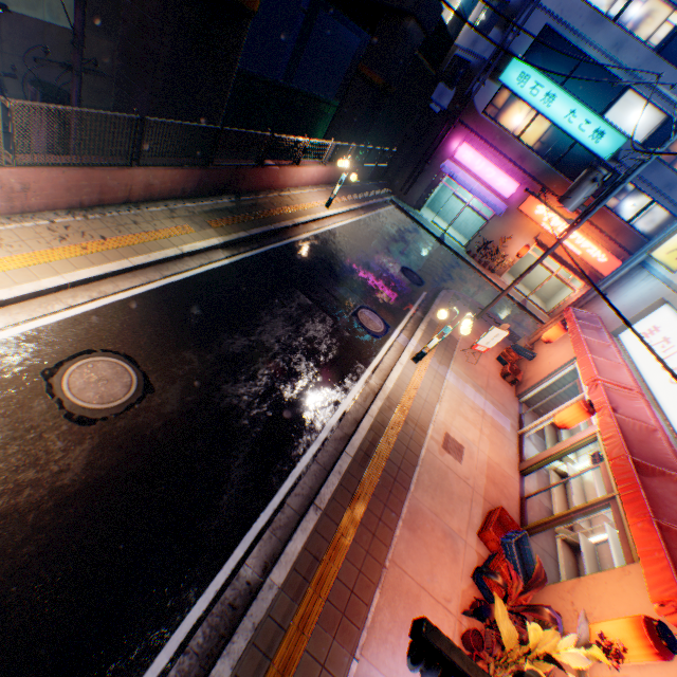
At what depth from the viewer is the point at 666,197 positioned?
18797 millimetres

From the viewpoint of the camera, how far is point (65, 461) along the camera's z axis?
15.9ft

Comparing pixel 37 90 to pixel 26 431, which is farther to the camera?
pixel 37 90

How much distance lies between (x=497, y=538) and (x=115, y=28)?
2467 cm

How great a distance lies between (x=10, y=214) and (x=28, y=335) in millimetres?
2957

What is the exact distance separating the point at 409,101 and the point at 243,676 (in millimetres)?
55680

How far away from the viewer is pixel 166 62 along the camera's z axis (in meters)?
8.86

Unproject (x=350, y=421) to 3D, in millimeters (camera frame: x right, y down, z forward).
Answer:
(292, 1995, 8133)

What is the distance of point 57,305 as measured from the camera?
630 cm

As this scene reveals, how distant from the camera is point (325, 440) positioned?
7.41 metres

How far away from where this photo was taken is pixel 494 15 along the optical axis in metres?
20.2

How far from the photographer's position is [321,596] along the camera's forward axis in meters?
5.18

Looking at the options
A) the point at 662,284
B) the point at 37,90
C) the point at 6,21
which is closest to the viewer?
the point at 37,90

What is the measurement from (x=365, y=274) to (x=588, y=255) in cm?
1677

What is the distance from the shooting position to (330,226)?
50.2ft

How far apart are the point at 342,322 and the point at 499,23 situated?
21.0m

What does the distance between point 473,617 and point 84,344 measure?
8.67 meters

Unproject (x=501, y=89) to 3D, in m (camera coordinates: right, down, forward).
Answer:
(9.82, -14.97, 20.34)

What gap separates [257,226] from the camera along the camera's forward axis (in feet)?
37.9

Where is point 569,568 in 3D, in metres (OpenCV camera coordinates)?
(5.61, 5.58, 8.21)

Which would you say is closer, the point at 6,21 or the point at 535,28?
the point at 6,21

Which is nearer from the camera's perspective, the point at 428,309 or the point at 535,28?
the point at 428,309

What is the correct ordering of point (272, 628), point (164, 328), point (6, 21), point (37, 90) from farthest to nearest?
point (6, 21) > point (37, 90) > point (164, 328) > point (272, 628)
